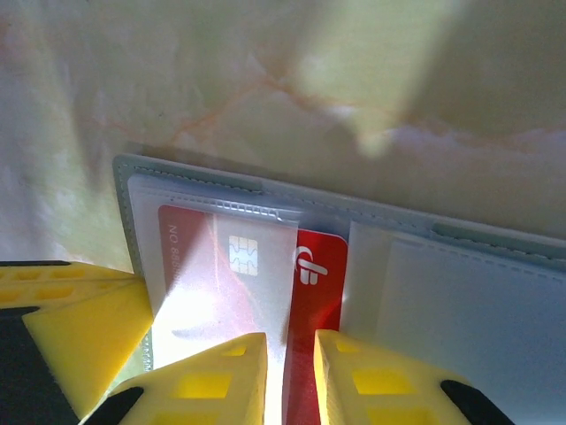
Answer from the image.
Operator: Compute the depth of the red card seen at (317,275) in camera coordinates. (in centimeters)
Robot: 8.7 centimeters.
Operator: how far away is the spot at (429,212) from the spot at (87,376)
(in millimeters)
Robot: 103 millimeters.
